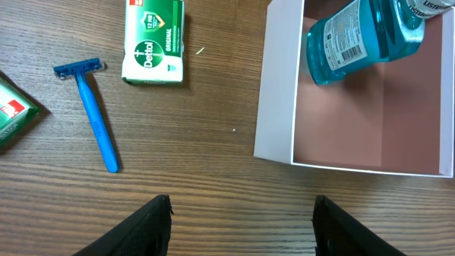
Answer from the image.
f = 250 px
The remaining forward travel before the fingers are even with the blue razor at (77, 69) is 16cm.
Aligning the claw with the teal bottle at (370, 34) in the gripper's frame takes 12cm to the right and 4cm up.
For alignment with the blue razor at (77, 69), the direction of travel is left.
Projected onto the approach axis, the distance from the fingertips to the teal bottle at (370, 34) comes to 16cm.
